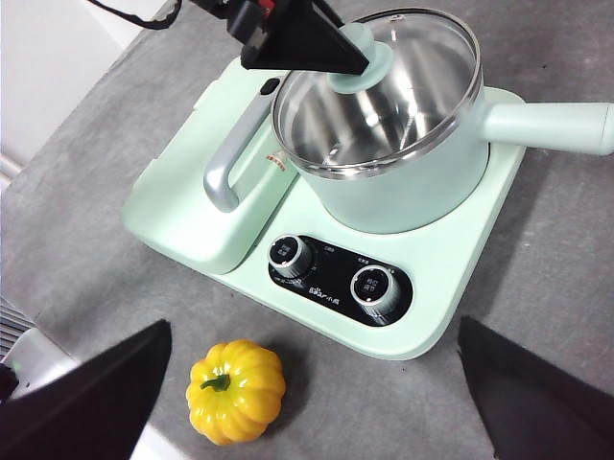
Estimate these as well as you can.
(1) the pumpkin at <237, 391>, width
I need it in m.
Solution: 0.082
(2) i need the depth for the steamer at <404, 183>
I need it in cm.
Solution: 29.8
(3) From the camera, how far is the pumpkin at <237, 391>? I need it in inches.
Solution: 13.4
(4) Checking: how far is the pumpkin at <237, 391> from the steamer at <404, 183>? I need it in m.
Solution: 0.205
